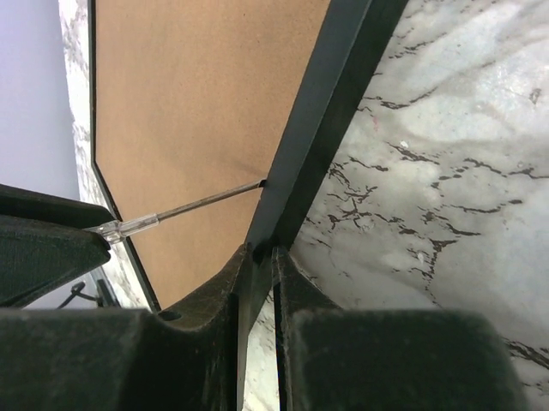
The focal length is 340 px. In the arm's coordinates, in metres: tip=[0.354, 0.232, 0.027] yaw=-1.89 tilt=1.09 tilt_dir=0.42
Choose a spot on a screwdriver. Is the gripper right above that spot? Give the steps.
Screwdriver: at (115, 230)
Spot straight below the gripper: (264, 252)
Error right in the image ≈ -0.020 m
Error up in the image ≈ 0.015 m
Image right, in the arm's axes = (cos(yaw), sin(yaw)) = (cos(-1.89), sin(-1.89)) = (-0.314, -0.949)
Image up, in the arm's axes = (-sin(yaw), cos(yaw)) = (0.949, -0.314)
Move = error right × image right + error up × image up = -0.020 × (-0.314, -0.949) + 0.015 × (0.949, -0.314) = (0.021, 0.014) m
New position = tip + move = (0.354, 0.232) + (0.021, 0.014) = (0.375, 0.246) m
Length of the move = √(0.021² + 0.014²) = 0.025 m
Lined up (within 0.02 m)? 0.025 ≥ 0.02, so no
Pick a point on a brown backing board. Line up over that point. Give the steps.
Brown backing board: at (199, 77)
Spot straight below the gripper: (264, 252)
Error right in the image ≈ -0.064 m
Error up in the image ≈ 0.086 m
Image right, in the arm's axes = (cos(yaw), sin(yaw)) = (cos(-1.89), sin(-1.89)) = (-0.314, -0.949)
Image up, in the arm's axes = (-sin(yaw), cos(yaw)) = (0.949, -0.314)
Move = error right × image right + error up × image up = -0.064 × (-0.314, -0.949) + 0.086 × (0.949, -0.314) = (0.102, 0.034) m
New position = tip + move = (0.354, 0.232) + (0.102, 0.034) = (0.456, 0.266) m
Length of the move = √(0.102² + 0.034²) = 0.108 m
Lined up before the move (within 0.02 m)? 0.108 ≥ 0.02, so no
